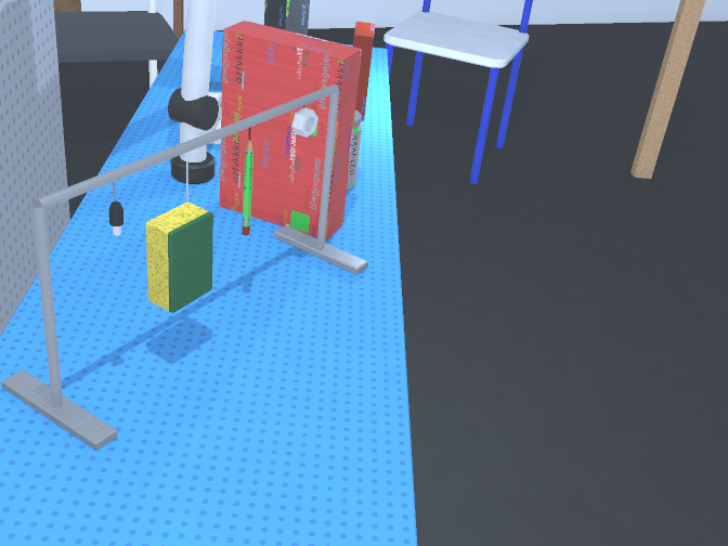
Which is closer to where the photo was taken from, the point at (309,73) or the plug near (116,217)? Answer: the plug near (116,217)
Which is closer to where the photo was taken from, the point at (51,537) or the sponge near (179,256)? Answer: the point at (51,537)
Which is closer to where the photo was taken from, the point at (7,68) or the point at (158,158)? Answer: the point at (158,158)
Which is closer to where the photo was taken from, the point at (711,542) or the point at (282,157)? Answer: the point at (282,157)
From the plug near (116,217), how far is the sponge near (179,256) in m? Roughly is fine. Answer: 0.1 m
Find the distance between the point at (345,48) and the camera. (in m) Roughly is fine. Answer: 1.3 m
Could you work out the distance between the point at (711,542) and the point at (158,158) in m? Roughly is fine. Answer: 1.4 m
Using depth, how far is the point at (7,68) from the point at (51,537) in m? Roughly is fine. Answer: 1.4 m
